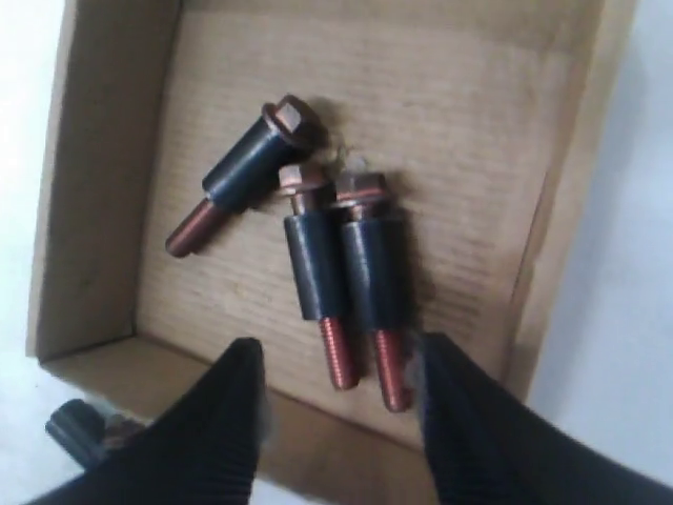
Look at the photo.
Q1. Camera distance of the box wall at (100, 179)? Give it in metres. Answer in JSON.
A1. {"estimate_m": 0.185}

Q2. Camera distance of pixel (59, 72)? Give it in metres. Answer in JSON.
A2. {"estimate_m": 0.166}

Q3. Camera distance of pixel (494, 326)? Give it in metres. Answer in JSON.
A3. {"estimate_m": 0.157}

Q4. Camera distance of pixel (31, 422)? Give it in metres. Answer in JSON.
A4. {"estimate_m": 0.246}

